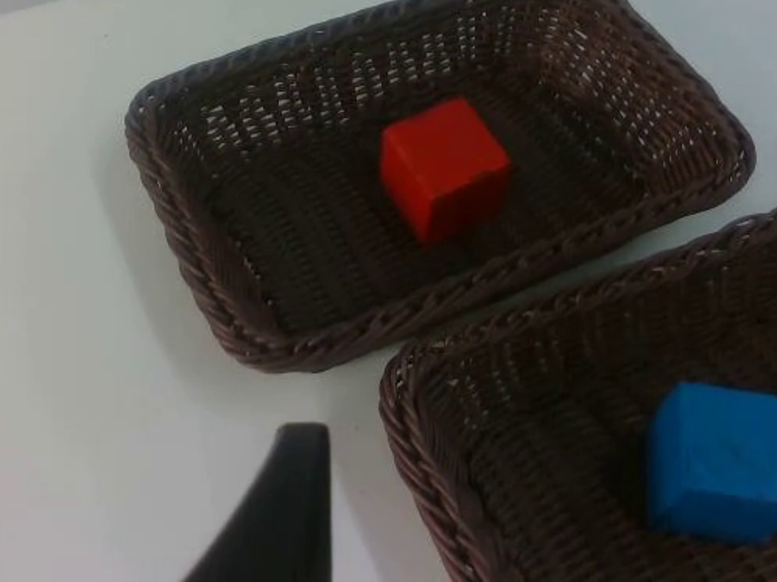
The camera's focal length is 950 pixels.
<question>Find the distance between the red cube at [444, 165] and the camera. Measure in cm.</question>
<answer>48.2 cm</answer>
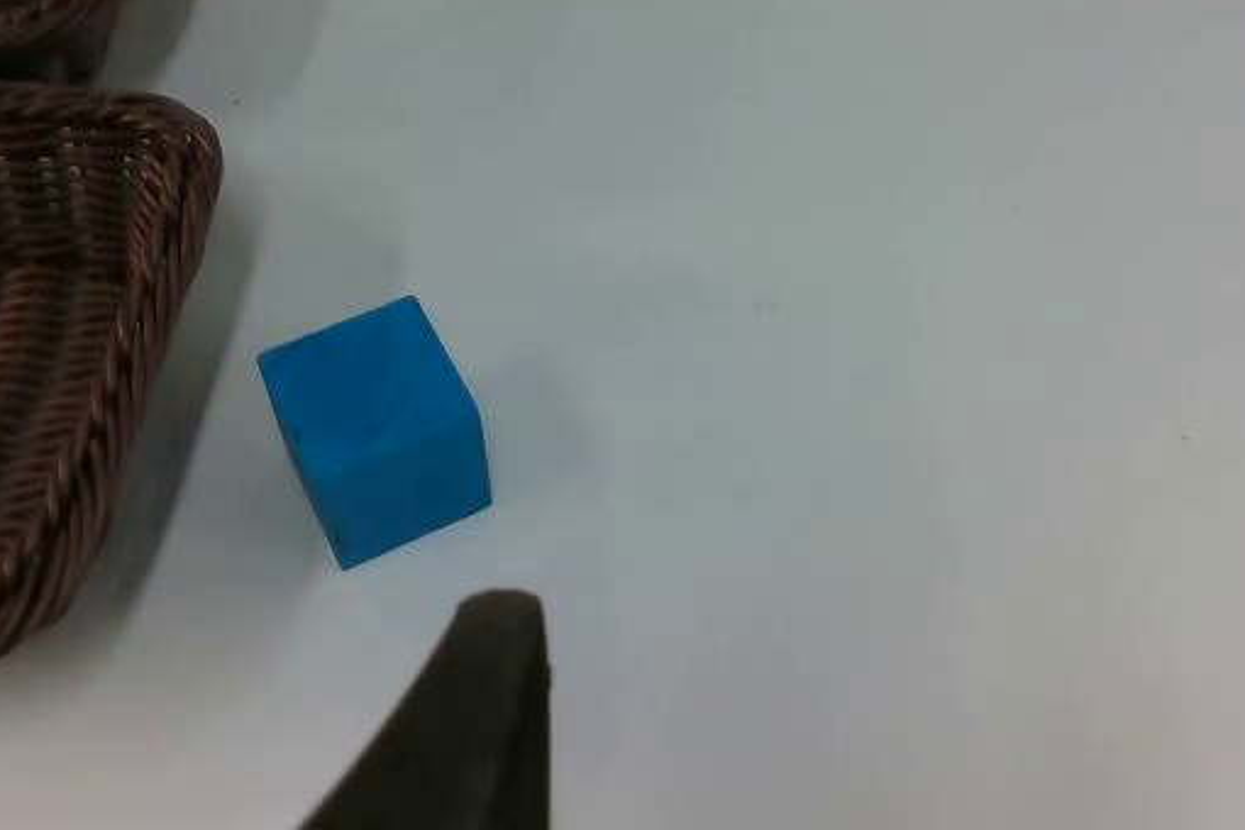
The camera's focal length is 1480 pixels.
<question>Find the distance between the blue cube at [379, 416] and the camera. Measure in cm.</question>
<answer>40.9 cm</answer>
